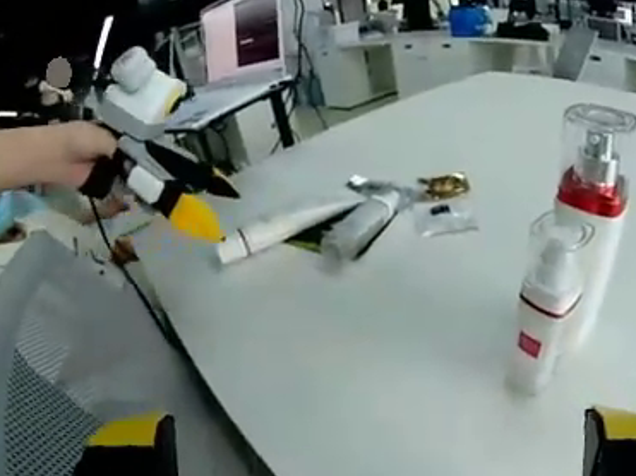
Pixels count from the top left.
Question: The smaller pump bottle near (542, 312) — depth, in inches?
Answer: Maybe 5.9 in.

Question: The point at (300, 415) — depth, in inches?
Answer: Maybe 9.1 in.

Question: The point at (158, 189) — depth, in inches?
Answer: Maybe 11.1 in.

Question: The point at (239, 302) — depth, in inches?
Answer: Maybe 14.1 in.

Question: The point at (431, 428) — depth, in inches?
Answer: Maybe 7.7 in.

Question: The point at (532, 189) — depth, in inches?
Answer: Maybe 15.2 in.

